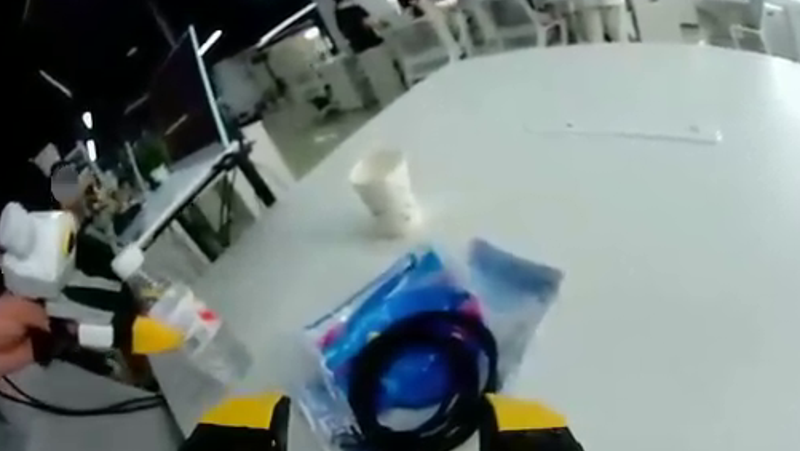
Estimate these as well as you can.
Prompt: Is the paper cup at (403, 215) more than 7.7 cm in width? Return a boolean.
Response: False

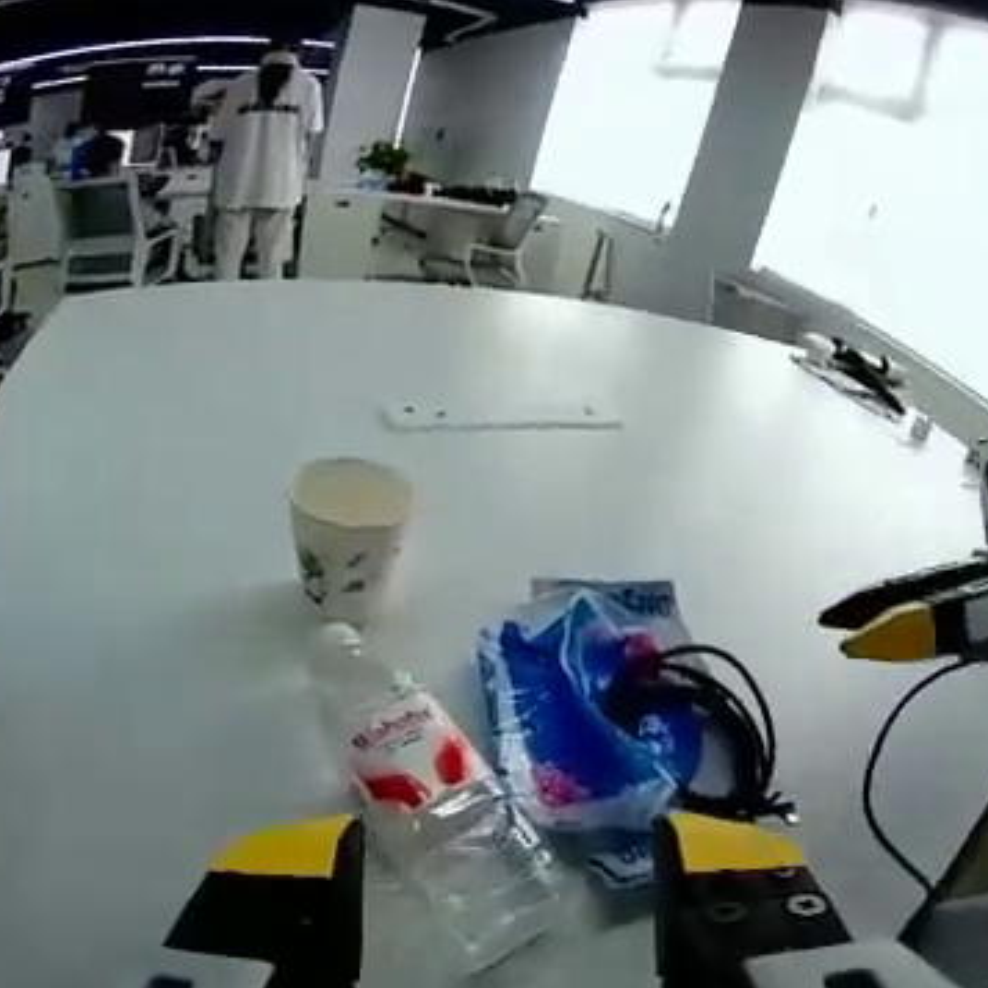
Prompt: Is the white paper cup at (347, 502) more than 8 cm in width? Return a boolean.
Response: False

